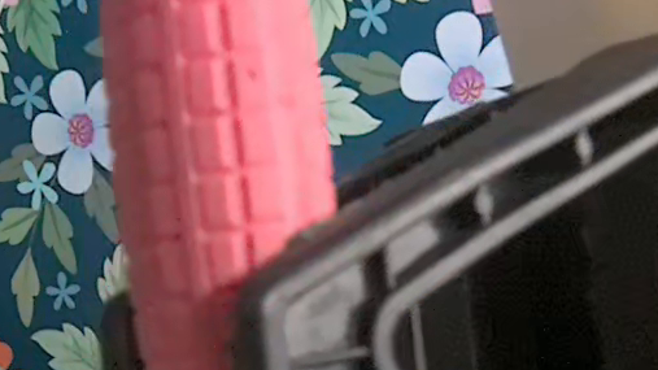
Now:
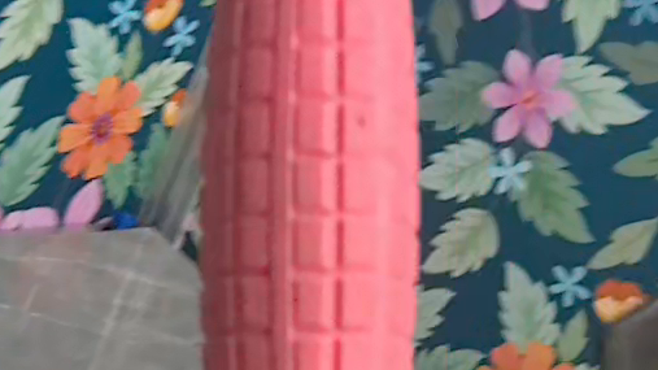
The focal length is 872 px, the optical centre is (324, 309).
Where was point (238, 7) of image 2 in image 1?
moved
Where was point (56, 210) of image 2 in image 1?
out of view
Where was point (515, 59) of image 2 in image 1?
hidden
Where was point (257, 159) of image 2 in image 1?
moved
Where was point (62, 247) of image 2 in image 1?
out of view
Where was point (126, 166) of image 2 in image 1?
out of view
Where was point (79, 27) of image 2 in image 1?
out of view
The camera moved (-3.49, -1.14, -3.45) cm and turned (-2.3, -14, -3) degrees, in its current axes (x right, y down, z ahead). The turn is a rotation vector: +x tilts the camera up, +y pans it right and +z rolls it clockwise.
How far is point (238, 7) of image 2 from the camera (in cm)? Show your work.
In image 1: it moved, so can't triangulate
Depth by eye ≈ 8.5 cm
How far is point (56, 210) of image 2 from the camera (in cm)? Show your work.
In image 1: out of view, so can't triangulate
Depth by eye ≈ 72.5 cm
